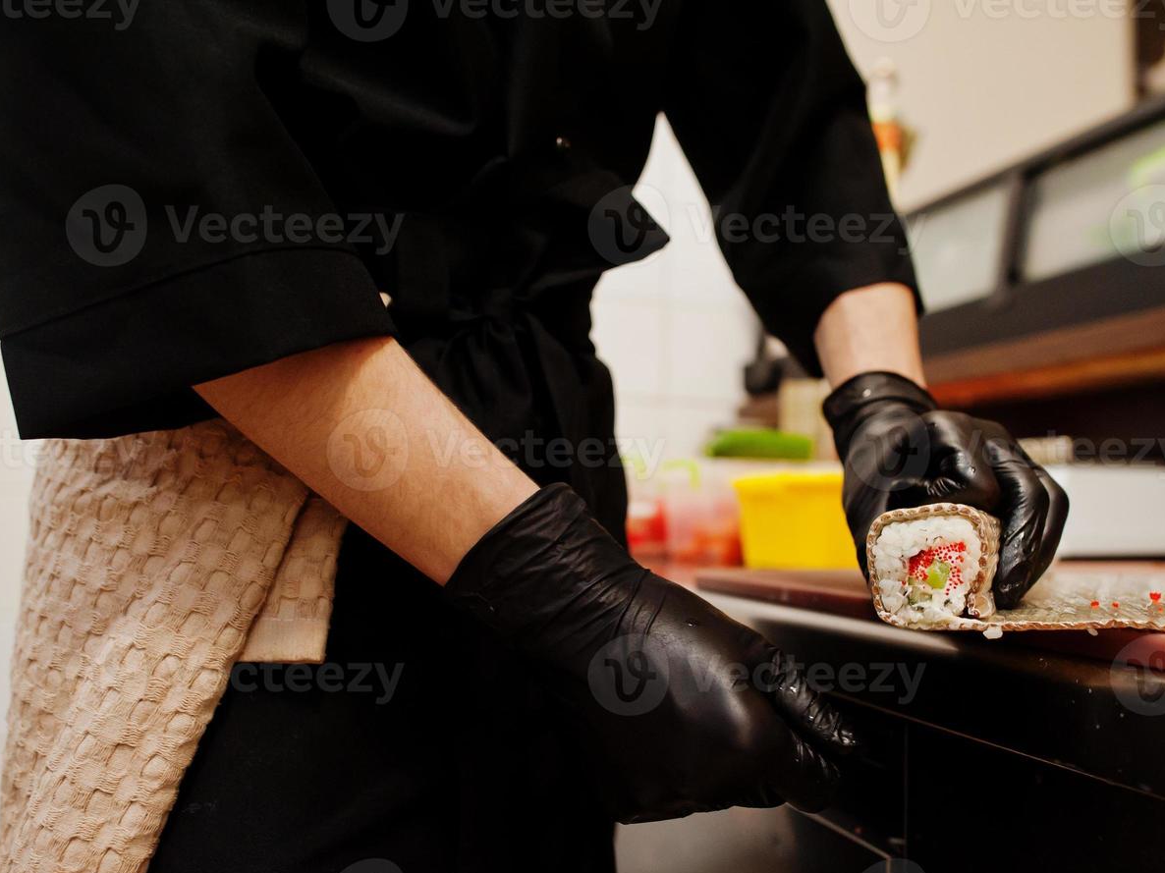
Which one is farther, camera-wise: the yellow plastic container at (x=794, y=521) or the black latex glove at (x=649, y=671)? yellow plastic container
Is it the spot at (x=738, y=216) or the sushi roll at (x=932, y=565) that's farther from the camera? spot at (x=738, y=216)
Tell me the distance between the camera and the spot at (x=432, y=115). In cm, please. Leave out the unit. 48.6
If you stretched a string from the sushi roll at (x=932, y=565) straight to the black latex glove at (x=649, y=671), how long would it be? In cm, please. Leave out the unit. 12.8
distance from camera to the spot at (x=850, y=311)? In cm, please. Leave out the unit. 62.8
So how far away from us is the spot at (x=505, y=357) in this picture? In cm, please. Leave out the unit. 51.8
